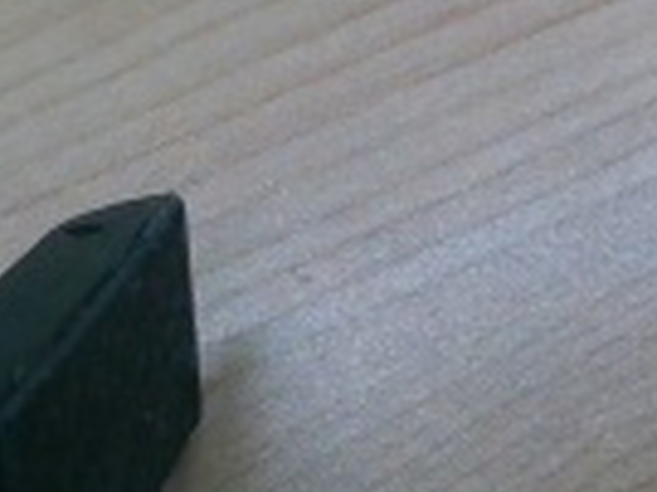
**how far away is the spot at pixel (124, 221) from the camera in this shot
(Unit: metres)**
About 0.088 metres from the camera.

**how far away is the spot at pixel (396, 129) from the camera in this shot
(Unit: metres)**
About 0.124 metres from the camera.

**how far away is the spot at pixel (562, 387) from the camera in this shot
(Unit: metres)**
About 0.109 metres from the camera.

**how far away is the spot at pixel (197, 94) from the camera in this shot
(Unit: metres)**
About 0.129 metres from the camera.

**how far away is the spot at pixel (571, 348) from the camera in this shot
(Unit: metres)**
About 0.110 metres from the camera.

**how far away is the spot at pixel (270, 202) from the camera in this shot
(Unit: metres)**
About 0.121 metres from the camera.

